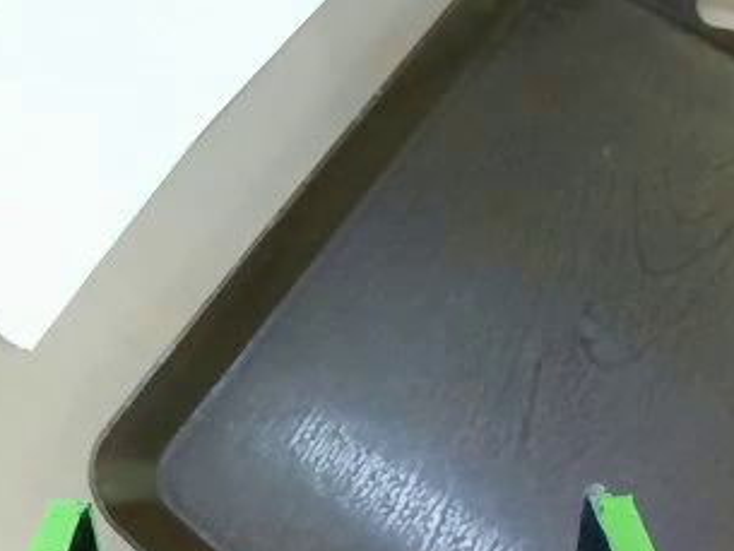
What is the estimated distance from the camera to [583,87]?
0.422m

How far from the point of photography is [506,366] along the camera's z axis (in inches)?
14.87

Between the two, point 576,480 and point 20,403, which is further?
point 20,403

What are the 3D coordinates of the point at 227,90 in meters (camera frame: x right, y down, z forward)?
(-0.076, -0.101, 0.460)

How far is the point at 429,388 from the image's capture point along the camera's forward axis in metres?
0.379

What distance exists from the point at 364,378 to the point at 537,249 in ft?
0.325

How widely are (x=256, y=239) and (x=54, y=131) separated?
0.164m

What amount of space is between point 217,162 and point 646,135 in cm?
21.8

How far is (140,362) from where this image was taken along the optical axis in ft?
1.349

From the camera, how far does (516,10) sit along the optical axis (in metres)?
0.444

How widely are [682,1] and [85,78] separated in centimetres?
33.8

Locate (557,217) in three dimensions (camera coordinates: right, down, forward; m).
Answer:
(0.089, -0.027, 0.399)

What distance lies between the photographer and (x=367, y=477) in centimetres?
36.9

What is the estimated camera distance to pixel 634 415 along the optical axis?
14.20 inches

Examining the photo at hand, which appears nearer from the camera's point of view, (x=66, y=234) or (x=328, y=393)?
(x=328, y=393)

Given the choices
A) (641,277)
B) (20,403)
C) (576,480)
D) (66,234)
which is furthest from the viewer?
(66,234)

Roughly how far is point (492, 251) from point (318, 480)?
13.0 cm

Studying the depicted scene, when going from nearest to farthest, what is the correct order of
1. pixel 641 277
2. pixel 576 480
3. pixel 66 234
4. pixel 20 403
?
1. pixel 576 480
2. pixel 641 277
3. pixel 20 403
4. pixel 66 234

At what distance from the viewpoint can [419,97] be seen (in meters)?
0.423

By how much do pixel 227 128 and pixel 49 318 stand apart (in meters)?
0.137

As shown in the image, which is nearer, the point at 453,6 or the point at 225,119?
the point at 453,6

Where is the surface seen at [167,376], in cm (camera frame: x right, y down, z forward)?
(-8.9, 4.6, 38.1)

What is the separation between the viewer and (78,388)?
0.411 meters
